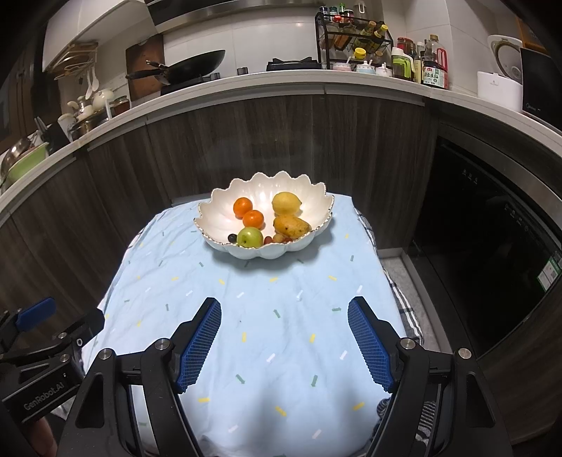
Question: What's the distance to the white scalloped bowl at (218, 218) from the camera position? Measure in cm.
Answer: About 47.6 cm.

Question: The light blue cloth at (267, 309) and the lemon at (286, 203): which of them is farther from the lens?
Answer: I'd go with the lemon.

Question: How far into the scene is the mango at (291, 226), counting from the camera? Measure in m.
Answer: 0.411 m or so.

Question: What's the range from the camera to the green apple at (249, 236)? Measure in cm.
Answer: It's roughly 38.2 cm from the lens.

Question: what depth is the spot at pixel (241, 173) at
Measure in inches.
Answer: 27.4 in or so.

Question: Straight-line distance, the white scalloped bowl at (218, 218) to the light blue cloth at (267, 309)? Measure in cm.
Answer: ~25.5 cm

